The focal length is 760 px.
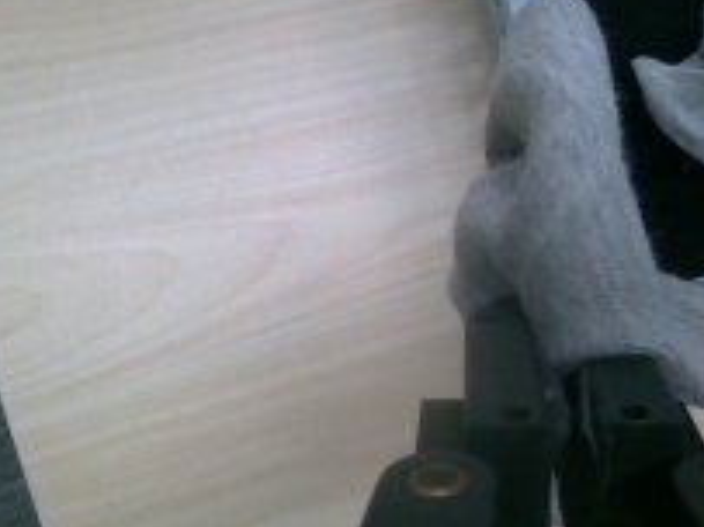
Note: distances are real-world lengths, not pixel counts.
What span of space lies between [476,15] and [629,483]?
25.4 cm

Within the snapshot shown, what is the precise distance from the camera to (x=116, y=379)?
289 mm

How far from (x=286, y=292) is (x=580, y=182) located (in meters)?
0.207

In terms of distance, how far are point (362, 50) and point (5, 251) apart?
0.148 metres

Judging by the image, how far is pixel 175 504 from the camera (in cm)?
28.9

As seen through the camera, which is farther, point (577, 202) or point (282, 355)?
point (282, 355)

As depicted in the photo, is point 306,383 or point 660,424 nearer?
point 660,424

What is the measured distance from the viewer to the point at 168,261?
290 mm

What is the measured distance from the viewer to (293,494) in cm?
29.0

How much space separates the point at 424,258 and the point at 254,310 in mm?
67

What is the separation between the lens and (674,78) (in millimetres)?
279

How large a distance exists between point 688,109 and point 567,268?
0.712 ft

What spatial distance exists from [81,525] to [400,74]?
0.206m

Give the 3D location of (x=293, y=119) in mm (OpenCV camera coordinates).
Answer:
(-21, -54, 293)

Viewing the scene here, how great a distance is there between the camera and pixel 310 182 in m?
0.293

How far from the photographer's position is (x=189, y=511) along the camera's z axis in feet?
0.948

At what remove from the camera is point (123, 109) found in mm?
291

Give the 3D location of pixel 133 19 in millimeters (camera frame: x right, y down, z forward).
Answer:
(-76, -87, 292)

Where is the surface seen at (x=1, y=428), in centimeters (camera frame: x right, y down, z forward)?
(-41.4, 20.0, 96.6)

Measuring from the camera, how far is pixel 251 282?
0.954 ft

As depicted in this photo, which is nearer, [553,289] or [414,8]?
[553,289]
